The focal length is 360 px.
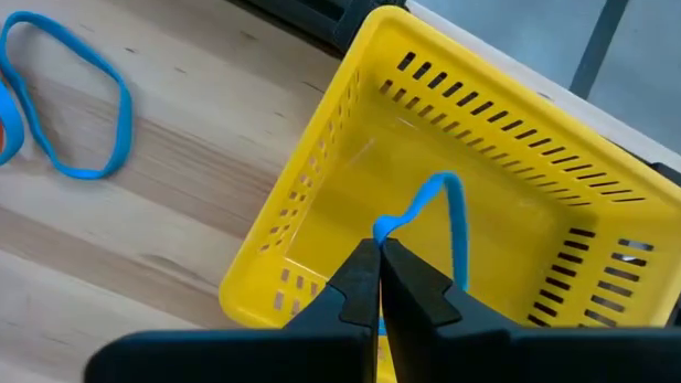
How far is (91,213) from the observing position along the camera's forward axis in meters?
0.160

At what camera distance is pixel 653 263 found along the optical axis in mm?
144

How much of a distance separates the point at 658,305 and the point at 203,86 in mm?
212

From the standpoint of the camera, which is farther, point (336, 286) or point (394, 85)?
point (394, 85)

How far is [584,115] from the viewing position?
0.185 metres

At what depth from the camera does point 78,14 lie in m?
0.157

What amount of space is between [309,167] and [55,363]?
145 mm

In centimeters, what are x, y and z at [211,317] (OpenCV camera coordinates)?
(-6.0, 5.8, 16.7)

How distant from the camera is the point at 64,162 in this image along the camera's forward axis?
158mm

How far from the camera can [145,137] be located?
0.531ft

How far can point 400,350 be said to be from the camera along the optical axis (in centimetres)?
7.8

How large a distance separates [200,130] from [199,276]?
6.7cm

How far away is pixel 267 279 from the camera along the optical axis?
0.458 feet

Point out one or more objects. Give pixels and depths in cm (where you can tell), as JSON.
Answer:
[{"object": "yellow basket", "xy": [508, 182], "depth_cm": 18.0}, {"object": "blue rubber band", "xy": [458, 220]}]

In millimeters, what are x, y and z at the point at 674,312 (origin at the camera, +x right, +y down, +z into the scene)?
(171, 62, 177)

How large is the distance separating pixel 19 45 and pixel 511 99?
202 millimetres
